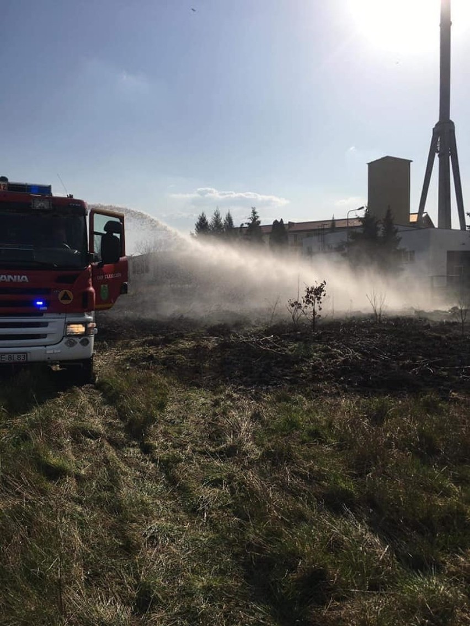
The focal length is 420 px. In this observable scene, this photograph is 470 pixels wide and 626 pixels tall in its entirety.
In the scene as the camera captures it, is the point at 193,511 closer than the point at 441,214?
Yes

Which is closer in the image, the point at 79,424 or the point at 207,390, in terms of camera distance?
the point at 79,424

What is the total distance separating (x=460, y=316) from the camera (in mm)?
15992

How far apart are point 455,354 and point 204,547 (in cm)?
765

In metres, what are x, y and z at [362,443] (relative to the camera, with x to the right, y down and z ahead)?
(1.33, 1.36, 4.35)

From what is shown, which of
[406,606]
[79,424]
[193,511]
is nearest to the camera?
[406,606]

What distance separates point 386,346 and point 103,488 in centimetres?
737

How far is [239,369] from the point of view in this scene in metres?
8.16

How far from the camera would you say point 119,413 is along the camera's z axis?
575 cm

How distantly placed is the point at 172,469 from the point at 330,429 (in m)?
1.94

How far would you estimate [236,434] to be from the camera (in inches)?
192

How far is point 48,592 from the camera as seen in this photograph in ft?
7.90

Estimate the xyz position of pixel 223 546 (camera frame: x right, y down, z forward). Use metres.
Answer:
(-0.09, 1.67, 3.00)

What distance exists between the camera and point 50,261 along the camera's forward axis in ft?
21.6

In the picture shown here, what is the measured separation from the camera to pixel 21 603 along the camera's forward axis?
2.30 meters

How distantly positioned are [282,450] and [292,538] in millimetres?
1447

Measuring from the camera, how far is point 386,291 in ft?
78.8

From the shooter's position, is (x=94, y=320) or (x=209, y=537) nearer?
(x=209, y=537)

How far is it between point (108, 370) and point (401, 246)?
119 feet

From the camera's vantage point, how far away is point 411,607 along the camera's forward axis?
233 cm

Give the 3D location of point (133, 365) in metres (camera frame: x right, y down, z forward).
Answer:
(-2.18, 1.13, 8.96)

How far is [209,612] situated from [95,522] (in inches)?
46.3

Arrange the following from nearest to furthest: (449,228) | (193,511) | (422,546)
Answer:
(422,546), (193,511), (449,228)
